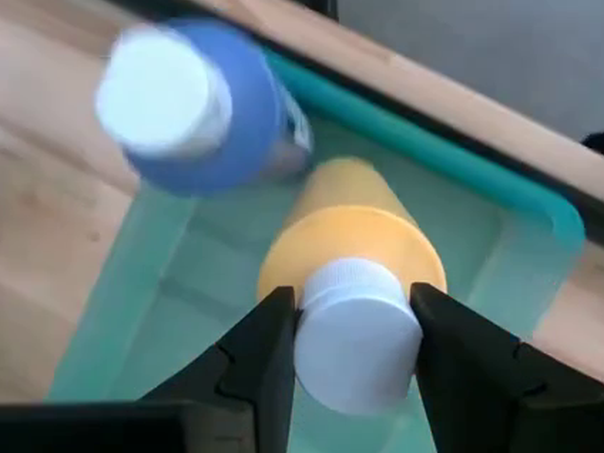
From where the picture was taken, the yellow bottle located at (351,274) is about 3.7 inches away.
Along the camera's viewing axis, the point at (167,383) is 2.5 inches out.
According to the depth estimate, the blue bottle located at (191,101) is 4.0 inches from the camera.
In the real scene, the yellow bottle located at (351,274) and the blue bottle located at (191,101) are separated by 2.0 inches, point to point.
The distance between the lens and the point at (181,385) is 2.4 inches.
